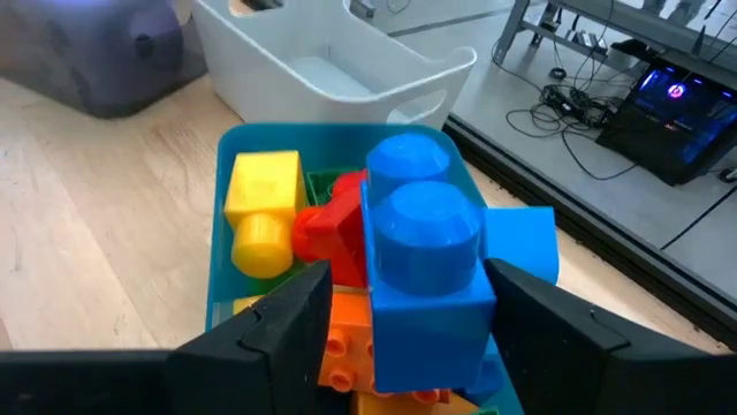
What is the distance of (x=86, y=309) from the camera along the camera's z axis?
18.3 centimetres

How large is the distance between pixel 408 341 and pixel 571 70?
2.934m

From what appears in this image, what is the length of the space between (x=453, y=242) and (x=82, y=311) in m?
0.193

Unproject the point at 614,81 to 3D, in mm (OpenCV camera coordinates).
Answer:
(1589, -837, 2398)

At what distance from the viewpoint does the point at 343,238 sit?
0.142 m

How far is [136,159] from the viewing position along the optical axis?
10.07 inches

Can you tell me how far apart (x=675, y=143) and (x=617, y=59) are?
28.06 inches

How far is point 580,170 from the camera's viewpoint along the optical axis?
1.812m

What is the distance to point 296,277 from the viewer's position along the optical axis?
0.092 metres

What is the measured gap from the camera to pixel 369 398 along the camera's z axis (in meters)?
0.137

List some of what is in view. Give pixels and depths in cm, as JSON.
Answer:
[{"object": "blue brick", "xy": [424, 271], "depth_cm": 8.6}]

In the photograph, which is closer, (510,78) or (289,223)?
(289,223)

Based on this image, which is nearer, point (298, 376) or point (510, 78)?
point (298, 376)

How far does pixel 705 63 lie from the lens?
67.94 inches

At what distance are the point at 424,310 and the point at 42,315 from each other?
19.4cm

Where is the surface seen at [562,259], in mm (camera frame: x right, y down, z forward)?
(133, 34, 256)

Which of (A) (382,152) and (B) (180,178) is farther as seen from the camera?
(B) (180,178)

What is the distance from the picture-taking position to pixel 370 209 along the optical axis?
0.124 meters
